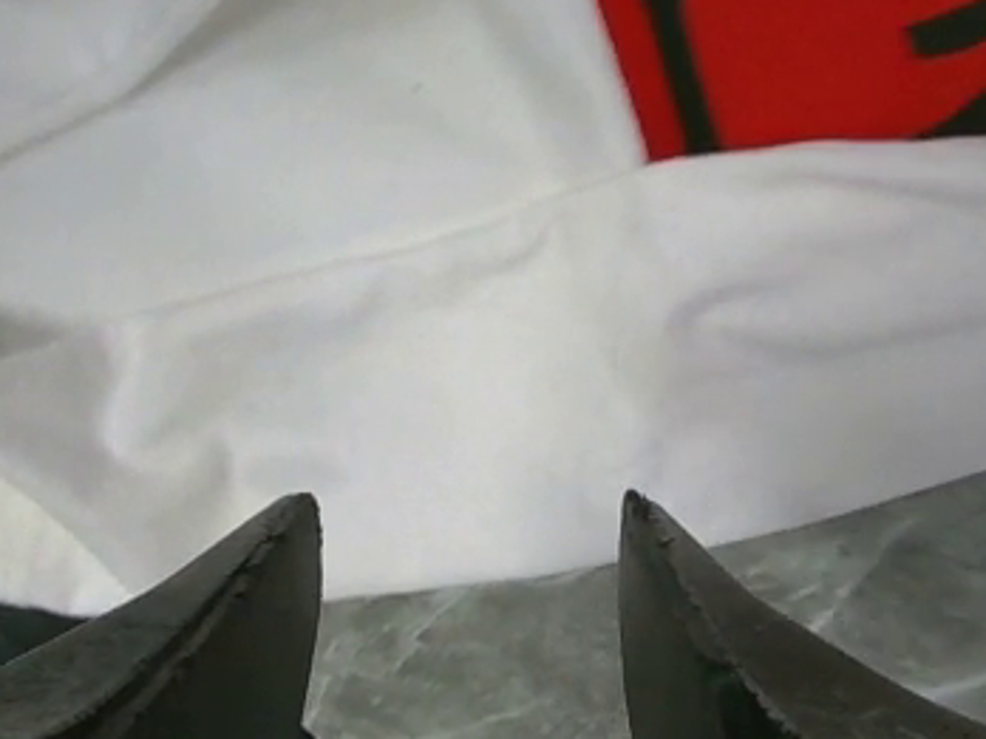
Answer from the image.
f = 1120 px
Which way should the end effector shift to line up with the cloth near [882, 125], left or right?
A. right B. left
A
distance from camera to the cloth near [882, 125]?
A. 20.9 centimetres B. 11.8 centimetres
A
